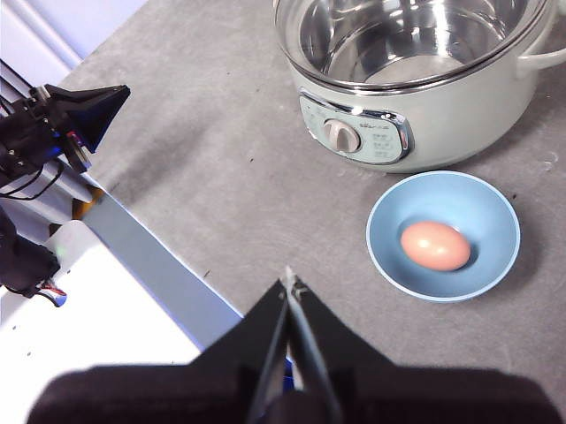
The z-distance from the camera to point (6, 248) is 46.3 cm.
Of the two, point (202, 363) and point (83, 45), the one nearest the camera is point (202, 363).
Straight-line distance, point (6, 248) to point (474, 239): 50.6 cm.
